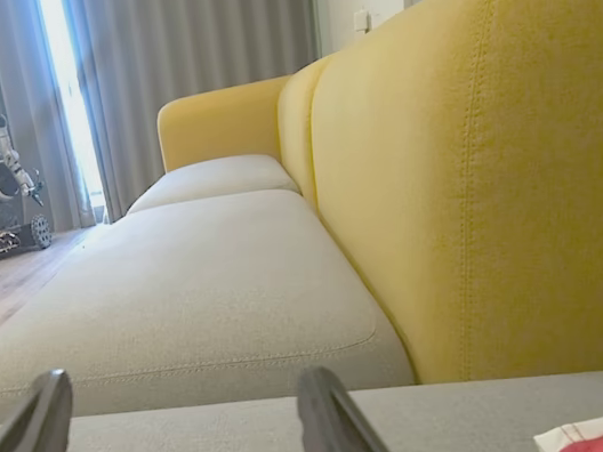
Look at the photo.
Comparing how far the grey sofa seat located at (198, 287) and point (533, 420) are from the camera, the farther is the grey sofa seat located at (198, 287).
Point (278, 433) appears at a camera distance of 363 mm.
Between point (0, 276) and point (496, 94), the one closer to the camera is point (496, 94).
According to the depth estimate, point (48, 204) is 3671 mm from the camera.
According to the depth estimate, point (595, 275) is 540 mm from the camera.
